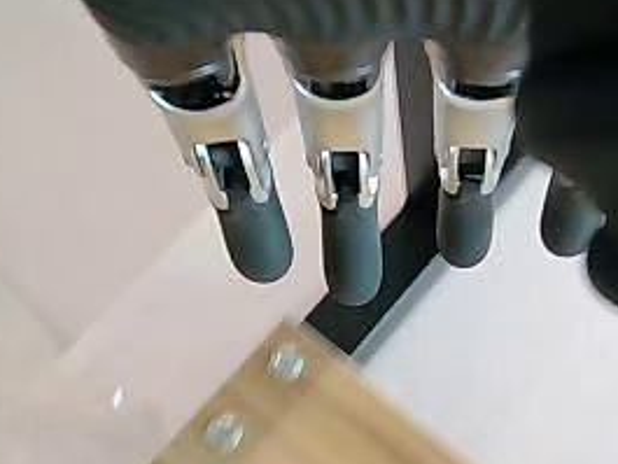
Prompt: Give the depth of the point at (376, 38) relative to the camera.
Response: 8 cm

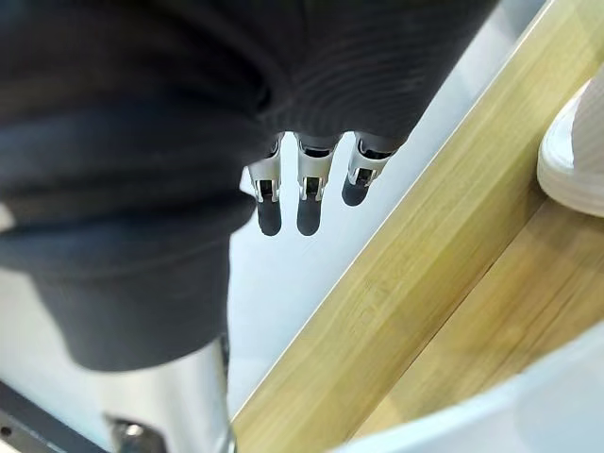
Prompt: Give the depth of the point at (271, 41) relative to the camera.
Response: 4 cm

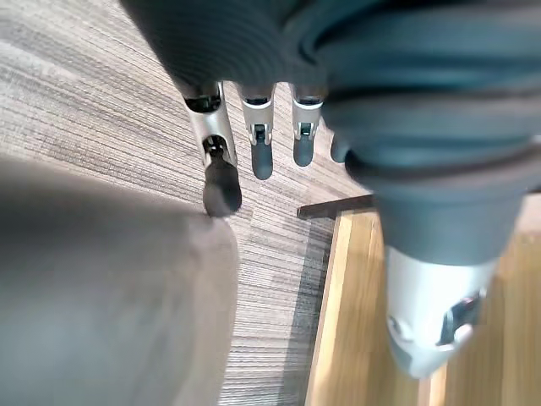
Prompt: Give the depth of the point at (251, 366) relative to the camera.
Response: 43 cm

